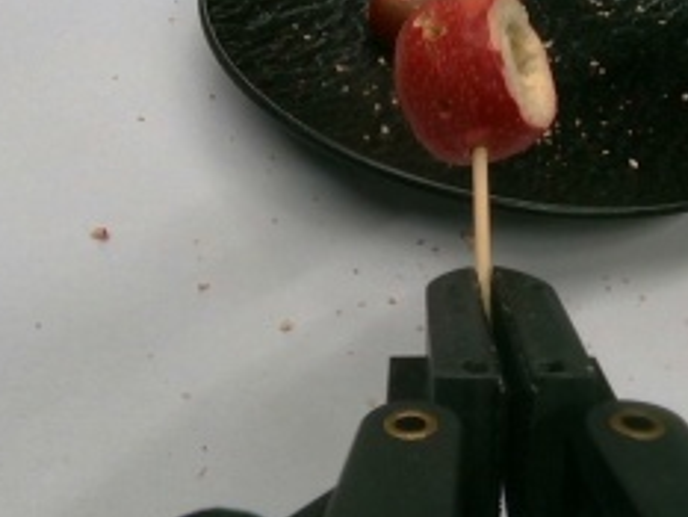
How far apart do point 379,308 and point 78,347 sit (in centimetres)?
7.0

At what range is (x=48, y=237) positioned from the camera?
0.565 ft

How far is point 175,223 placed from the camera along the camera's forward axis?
0.18 metres

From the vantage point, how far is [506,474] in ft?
0.26

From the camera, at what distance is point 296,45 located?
20.8 centimetres

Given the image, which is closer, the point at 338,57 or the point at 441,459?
the point at 441,459

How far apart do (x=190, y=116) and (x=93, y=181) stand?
0.122 ft

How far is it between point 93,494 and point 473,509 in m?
0.09

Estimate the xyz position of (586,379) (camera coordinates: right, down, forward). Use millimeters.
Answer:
(29, 14, 72)

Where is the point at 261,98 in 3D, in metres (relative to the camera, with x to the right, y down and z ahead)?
(-0.021, -0.042, 0.176)

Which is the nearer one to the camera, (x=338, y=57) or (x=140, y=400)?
(x=140, y=400)

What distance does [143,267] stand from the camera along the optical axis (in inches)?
6.55

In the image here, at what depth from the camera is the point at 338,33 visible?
22.0 cm

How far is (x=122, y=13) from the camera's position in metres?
0.24

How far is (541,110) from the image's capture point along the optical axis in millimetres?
92

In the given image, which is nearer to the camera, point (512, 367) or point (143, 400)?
point (512, 367)

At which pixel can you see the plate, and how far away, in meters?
[677, 96], 0.208 meters

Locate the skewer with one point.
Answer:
(479, 211)

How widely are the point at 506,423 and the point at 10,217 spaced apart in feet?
0.48

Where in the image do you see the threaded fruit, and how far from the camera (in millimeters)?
(473,72), 87 millimeters
